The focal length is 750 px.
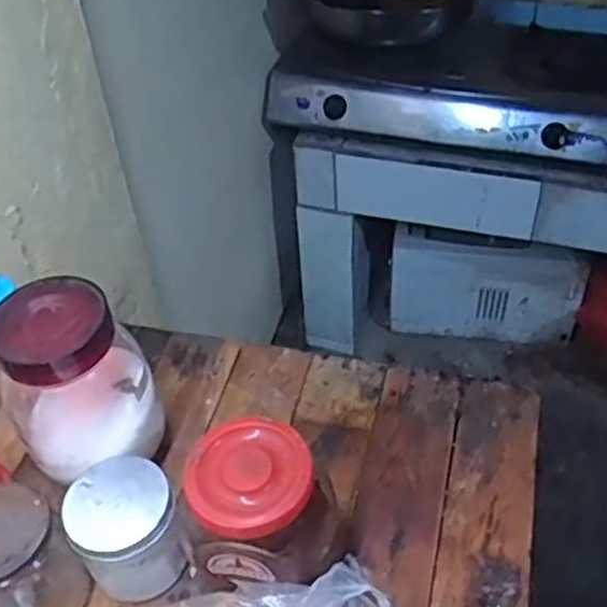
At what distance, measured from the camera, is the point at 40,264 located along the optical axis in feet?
2.953

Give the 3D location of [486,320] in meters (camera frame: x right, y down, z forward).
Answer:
(0.453, 0.041, 1.816)

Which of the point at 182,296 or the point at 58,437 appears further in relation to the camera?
the point at 182,296

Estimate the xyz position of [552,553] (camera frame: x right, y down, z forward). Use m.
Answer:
(0.491, 0.493, 1.453)

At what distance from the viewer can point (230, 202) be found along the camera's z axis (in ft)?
5.393

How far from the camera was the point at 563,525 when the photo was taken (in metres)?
1.497

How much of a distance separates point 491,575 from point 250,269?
3.801 feet

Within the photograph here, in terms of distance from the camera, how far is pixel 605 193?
134.4 cm

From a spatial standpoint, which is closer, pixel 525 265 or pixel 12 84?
pixel 12 84

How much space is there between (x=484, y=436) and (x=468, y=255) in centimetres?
94.0

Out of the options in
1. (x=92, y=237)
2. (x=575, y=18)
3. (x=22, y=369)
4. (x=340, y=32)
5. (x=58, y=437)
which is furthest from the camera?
(x=575, y=18)

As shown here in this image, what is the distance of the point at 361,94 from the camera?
56.57 inches

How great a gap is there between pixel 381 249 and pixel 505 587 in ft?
3.741

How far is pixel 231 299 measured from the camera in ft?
5.802

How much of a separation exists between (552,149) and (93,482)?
1.036 meters

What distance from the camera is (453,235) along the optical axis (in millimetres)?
1631

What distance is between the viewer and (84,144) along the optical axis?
93.6 centimetres

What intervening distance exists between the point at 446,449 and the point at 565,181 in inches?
30.66

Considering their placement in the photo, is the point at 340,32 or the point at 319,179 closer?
the point at 340,32

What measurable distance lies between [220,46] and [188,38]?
6.6cm

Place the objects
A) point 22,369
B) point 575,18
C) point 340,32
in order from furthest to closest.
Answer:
point 575,18
point 340,32
point 22,369

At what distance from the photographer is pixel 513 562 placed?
681mm

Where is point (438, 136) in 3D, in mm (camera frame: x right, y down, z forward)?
(260, -323, 1416)
